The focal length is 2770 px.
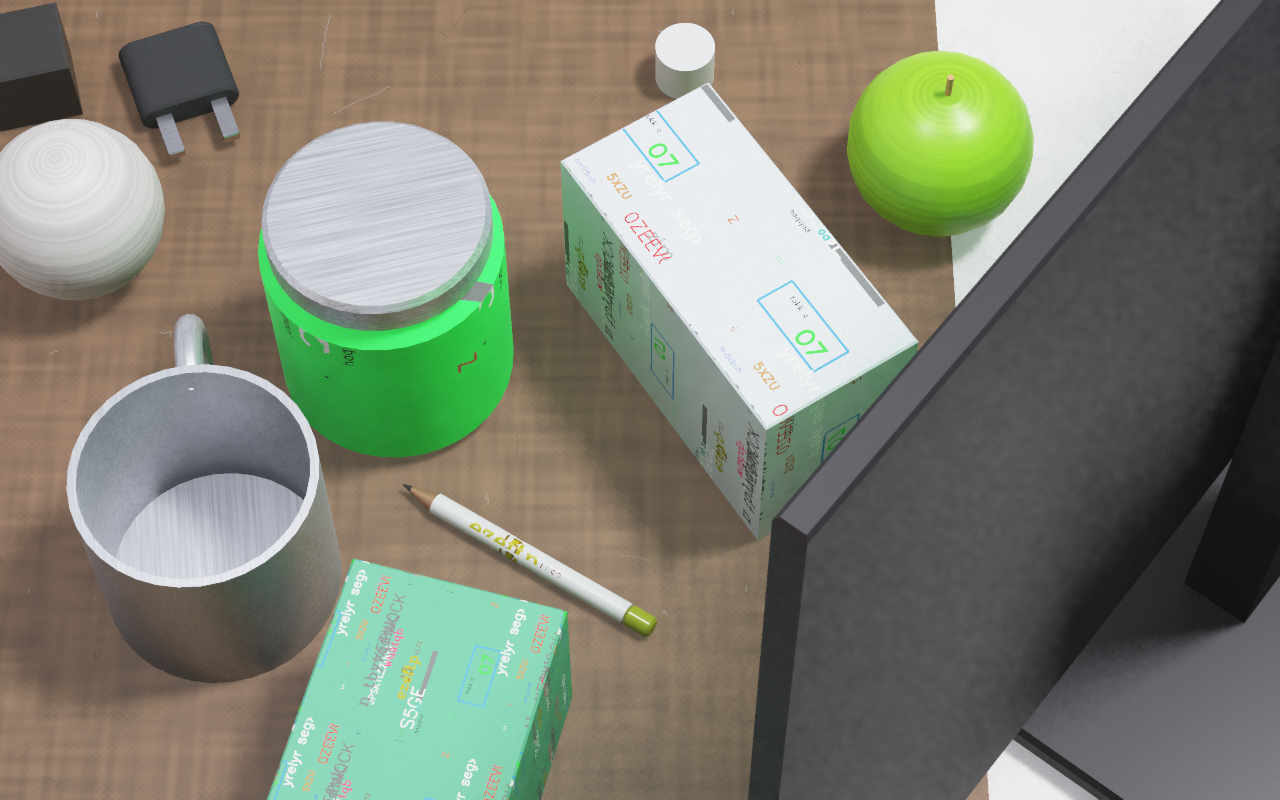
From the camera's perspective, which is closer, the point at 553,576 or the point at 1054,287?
the point at 1054,287

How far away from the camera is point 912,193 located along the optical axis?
1011 mm

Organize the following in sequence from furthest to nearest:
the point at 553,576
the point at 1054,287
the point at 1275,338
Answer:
the point at 553,576, the point at 1275,338, the point at 1054,287

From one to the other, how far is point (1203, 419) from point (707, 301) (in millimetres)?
202

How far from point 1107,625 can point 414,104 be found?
34.0cm

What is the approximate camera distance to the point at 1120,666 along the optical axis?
37.61 inches

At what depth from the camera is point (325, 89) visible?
1088 millimetres

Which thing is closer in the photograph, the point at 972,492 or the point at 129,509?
the point at 972,492

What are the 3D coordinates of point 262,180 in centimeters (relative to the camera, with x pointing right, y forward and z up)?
(-14.6, 106.7, 8.5)

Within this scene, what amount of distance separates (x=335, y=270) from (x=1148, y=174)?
0.422 m

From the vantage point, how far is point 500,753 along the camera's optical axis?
874 millimetres

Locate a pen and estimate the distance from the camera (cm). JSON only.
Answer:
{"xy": [536, 561], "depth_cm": 97.8}

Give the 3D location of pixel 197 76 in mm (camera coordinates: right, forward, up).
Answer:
(-172, 1075, 126)

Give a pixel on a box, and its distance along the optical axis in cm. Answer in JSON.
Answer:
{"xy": [726, 298], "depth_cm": 94.3}

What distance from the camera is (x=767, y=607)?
0.532 m

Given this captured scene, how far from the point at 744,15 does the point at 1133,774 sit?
13.82 inches

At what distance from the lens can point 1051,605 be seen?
76.7 centimetres

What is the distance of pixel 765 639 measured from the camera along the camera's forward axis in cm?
54.5

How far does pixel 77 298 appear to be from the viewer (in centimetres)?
101.5
